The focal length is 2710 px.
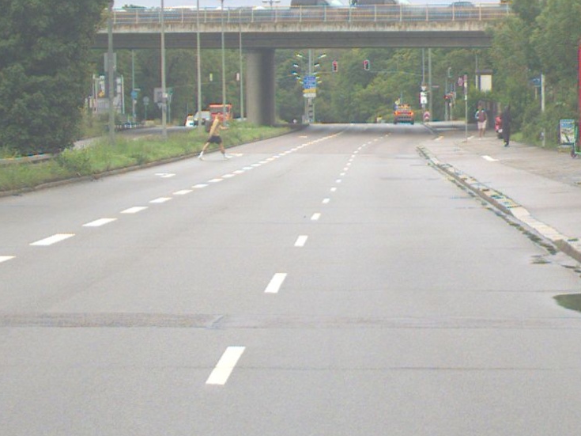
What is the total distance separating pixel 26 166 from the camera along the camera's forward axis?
55.8 m

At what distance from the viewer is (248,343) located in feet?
60.9

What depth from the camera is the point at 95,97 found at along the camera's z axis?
218 feet

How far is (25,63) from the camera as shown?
6772cm

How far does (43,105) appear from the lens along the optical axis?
213ft

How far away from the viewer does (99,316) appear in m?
20.7

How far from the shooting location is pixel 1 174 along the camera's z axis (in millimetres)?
50451

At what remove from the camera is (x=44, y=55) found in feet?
217

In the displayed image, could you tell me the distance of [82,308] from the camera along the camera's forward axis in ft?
71.2
